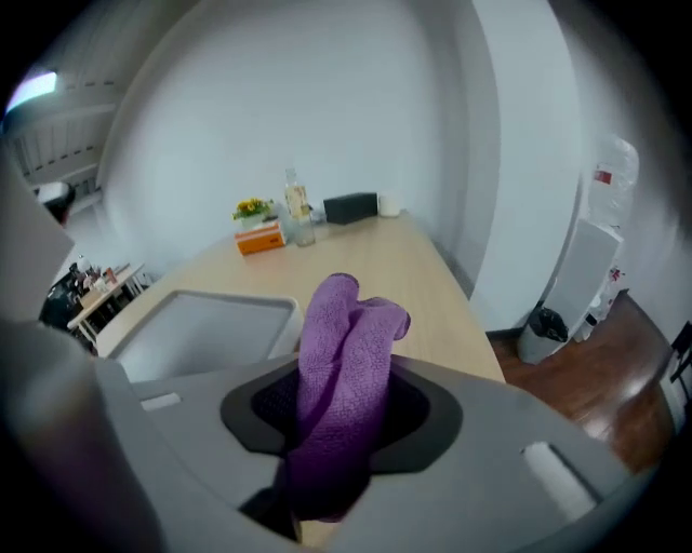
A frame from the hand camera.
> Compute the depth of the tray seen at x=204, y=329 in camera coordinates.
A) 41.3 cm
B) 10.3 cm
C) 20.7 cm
C
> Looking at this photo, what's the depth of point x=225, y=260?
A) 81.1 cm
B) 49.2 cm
B
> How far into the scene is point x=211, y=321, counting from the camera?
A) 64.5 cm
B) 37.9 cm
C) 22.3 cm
C
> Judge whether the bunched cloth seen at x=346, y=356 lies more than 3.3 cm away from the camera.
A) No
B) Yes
B
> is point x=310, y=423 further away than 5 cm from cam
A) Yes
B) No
A
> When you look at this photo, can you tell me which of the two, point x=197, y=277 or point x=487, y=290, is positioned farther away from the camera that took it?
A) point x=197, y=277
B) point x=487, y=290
B
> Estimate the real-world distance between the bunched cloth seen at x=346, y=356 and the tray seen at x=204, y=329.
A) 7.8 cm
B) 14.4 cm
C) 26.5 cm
C
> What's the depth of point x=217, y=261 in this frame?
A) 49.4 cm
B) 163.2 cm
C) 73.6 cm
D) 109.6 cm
A
